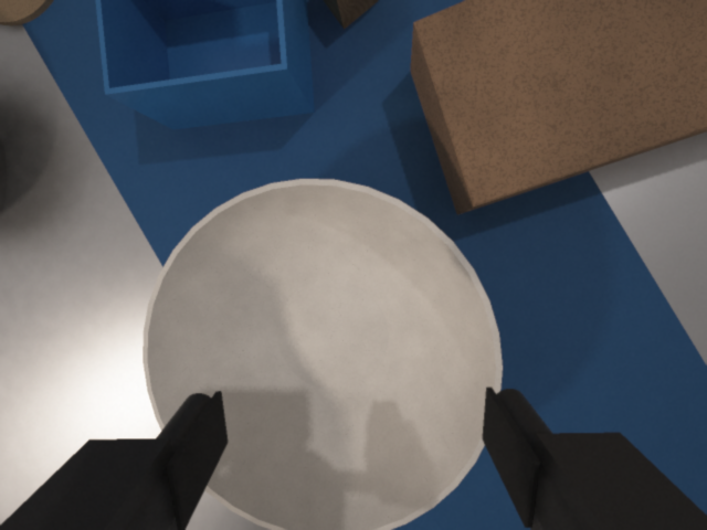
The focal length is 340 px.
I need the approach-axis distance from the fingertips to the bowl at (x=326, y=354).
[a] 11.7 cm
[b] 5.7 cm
[a] 11.7 cm
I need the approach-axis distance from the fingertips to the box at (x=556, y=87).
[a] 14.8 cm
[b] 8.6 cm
[b] 8.6 cm
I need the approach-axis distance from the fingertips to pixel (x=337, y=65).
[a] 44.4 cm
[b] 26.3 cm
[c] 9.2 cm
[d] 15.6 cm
[d] 15.6 cm
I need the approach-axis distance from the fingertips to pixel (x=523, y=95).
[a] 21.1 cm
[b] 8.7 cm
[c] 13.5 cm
[b] 8.7 cm
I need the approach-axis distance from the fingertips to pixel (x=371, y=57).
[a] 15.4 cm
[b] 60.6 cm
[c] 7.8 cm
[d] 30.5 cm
[a] 15.4 cm
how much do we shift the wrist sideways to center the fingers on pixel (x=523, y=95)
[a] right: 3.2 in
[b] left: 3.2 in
[a] right: 3.2 in
